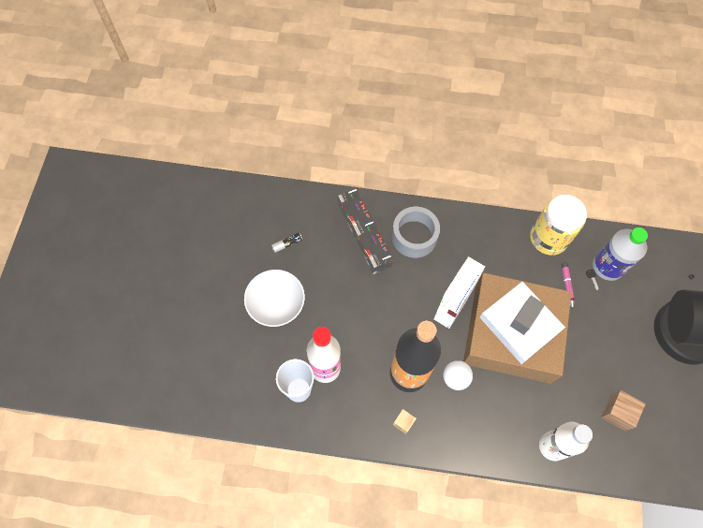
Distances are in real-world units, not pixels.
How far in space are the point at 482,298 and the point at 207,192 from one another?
2.095 feet

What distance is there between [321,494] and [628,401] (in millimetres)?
929

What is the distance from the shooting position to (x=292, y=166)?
7.249 feet

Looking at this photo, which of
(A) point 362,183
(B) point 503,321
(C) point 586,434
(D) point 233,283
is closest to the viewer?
(C) point 586,434

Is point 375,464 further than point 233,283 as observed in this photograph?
Yes

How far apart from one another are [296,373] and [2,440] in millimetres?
1116

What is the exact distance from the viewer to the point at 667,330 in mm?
1290

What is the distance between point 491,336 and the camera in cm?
124.0

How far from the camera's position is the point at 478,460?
1.226 meters

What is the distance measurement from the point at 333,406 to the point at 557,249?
565 mm

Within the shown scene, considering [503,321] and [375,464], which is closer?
[503,321]

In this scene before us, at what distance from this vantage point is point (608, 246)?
1296 mm

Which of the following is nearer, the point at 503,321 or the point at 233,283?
the point at 503,321

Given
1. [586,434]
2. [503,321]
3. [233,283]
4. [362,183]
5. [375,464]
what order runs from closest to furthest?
[586,434] < [503,321] < [233,283] < [375,464] < [362,183]

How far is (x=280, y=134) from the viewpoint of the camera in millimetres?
2257

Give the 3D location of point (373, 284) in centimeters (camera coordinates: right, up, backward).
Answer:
(4.7, -4.2, -135.8)

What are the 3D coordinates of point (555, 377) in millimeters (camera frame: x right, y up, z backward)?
(389, -217, -1236)

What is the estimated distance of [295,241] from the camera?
1.378 metres

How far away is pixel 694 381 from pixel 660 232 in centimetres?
32.7

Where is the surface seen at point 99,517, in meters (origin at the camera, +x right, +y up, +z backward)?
(-0.688, -0.691, -1.784)

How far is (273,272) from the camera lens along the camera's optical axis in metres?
1.343

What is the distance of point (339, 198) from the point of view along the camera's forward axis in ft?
4.561

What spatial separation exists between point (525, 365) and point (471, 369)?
10.3cm
